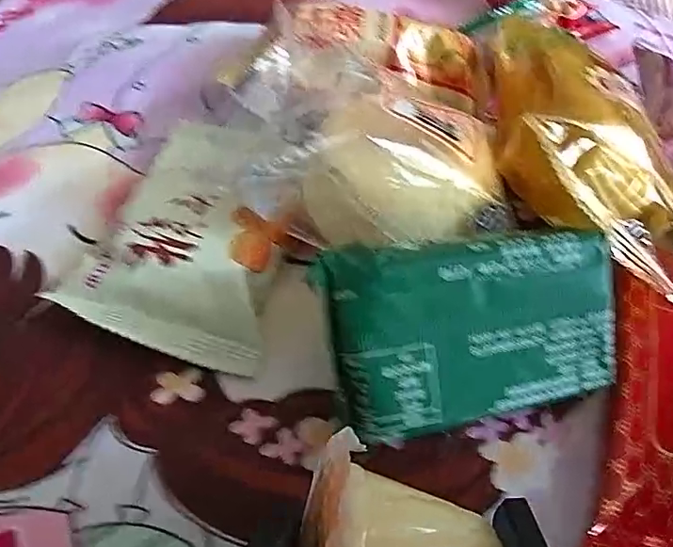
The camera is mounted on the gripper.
- the spot at 620,188 distance from lens: 14.7 centimeters
- farther of the spot at 355,305 and the spot at 340,58: the spot at 340,58
- depth at the spot at 344,219: 14.9 centimeters
